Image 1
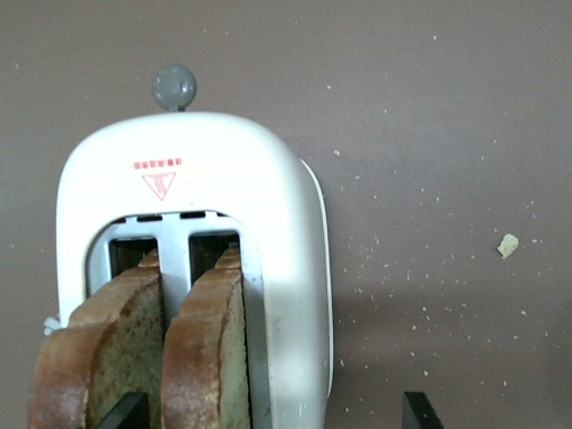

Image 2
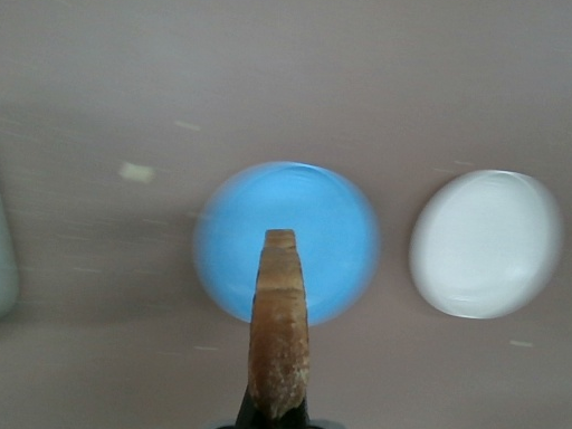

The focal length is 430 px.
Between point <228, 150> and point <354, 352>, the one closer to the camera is point <228, 150>.
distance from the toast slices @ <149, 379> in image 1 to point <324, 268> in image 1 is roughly 136 millimetres
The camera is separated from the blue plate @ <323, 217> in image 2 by 517 millimetres.
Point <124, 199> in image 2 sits 481 millimetres from the camera.
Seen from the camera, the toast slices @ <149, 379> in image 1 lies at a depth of 194 millimetres.
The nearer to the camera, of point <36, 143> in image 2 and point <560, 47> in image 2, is point <36, 143> in image 2.
